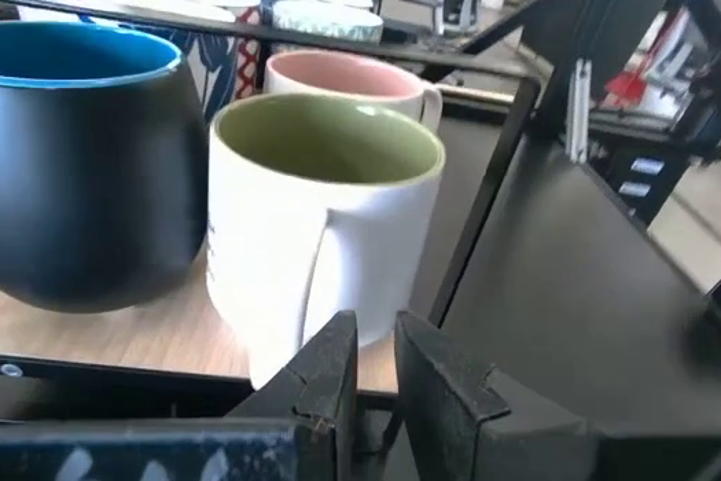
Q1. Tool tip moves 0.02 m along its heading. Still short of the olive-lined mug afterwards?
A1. Yes.

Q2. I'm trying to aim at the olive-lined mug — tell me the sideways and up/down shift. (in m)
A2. Slide 0.014 m left and 0.015 m up.

